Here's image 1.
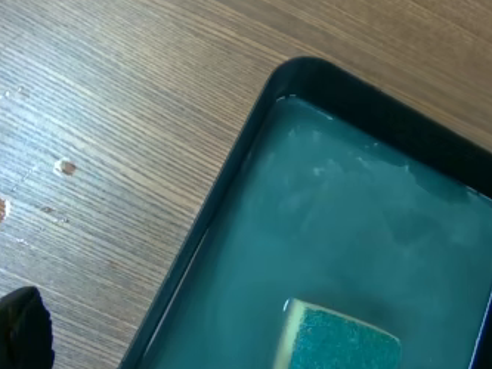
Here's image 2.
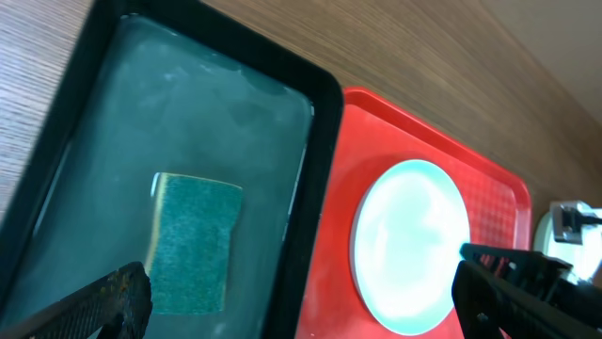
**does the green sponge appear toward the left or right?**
Left.

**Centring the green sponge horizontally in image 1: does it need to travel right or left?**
Left.

